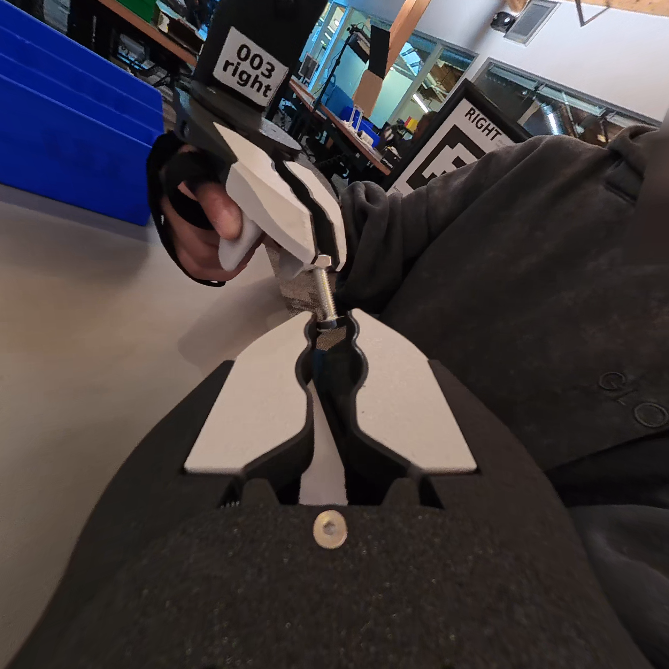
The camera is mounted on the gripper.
The distance between the lens and the point at <243, 42> is 16.3 centimetres.
In this image, the depth of the point at <255, 347> is roughly 10.1 centimetres.
Measured from the camera, the point at <647, 131> is 31.5 centimetres away.
